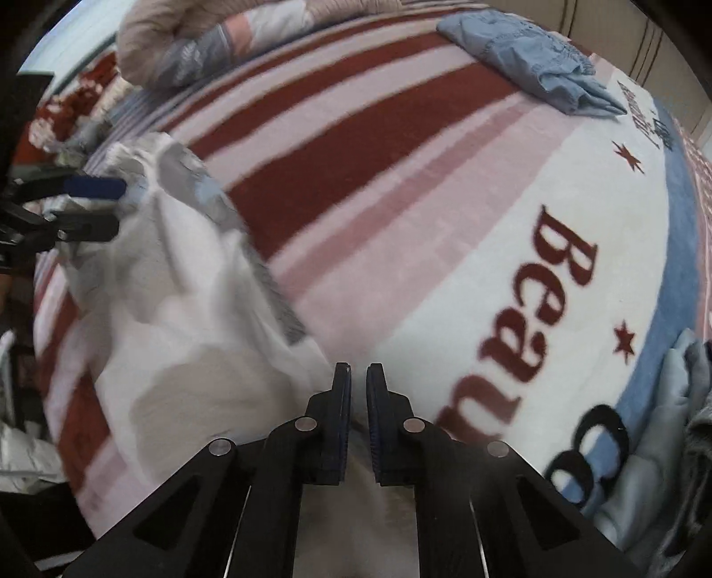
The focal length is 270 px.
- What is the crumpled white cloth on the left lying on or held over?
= It is over the striped blanket with lettering.
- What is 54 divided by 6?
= Nine
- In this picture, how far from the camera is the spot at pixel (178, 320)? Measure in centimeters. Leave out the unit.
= 11.4
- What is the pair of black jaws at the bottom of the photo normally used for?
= It is used for gripping and picking things up.
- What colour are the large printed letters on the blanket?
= Dark red
